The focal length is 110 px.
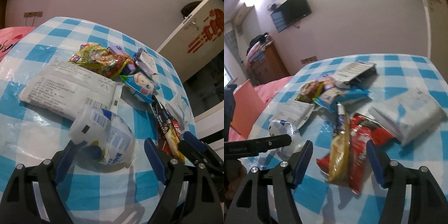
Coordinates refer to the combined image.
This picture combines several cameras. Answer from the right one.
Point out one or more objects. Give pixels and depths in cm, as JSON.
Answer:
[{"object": "translucent white pack", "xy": [407, 116], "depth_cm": 14.0}, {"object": "red wrapper", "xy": [357, 147], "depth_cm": 13.7}, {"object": "yellow wrapper", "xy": [339, 156], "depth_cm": 12.0}]

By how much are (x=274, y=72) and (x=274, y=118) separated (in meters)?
1.951

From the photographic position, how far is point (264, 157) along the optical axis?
0.679 ft

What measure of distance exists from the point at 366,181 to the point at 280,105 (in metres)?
0.333

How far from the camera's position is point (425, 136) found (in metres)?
0.131

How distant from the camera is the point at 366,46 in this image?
117.1 centimetres

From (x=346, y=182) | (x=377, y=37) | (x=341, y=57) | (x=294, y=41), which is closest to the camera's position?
(x=346, y=182)

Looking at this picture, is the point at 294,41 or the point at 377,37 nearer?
the point at 377,37

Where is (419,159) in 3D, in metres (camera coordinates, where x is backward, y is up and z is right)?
(-0.114, -0.069, 0.121)

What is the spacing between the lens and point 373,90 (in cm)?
24.3

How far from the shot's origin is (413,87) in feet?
0.686

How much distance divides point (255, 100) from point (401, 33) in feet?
4.747

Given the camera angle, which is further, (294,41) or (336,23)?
(294,41)

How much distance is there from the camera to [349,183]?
11.6 centimetres

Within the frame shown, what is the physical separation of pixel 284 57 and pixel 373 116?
219.3cm

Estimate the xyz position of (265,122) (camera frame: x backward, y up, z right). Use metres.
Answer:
(-0.301, -0.034, -0.229)

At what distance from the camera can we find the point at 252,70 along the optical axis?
192.2 centimetres

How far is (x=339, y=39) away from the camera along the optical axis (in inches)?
48.03
